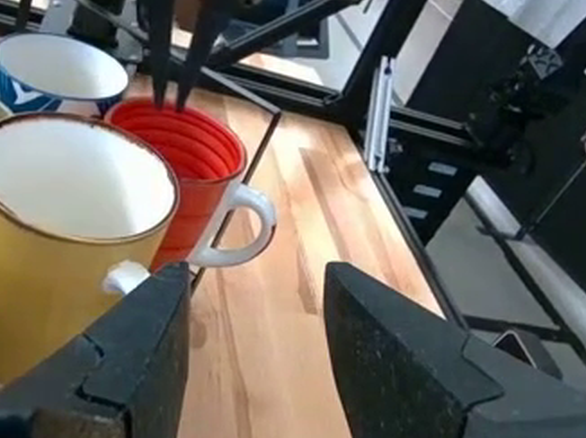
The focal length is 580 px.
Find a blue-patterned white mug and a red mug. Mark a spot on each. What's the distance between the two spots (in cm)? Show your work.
Blue-patterned white mug: pixel (54, 74), depth ≈ 36.2 cm
Red mug: pixel (186, 135), depth ≈ 36.6 cm
Offset across the image ≈ 9.0 cm
Depth offset = 36.6 − 36.2 = 0.4 cm
Distance = √(offset across the image² + depth offset²) = √(9.0² + 0.4²) = 9.0 cm
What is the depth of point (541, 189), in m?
2.437
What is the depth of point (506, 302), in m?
2.219
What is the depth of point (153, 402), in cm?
6.8
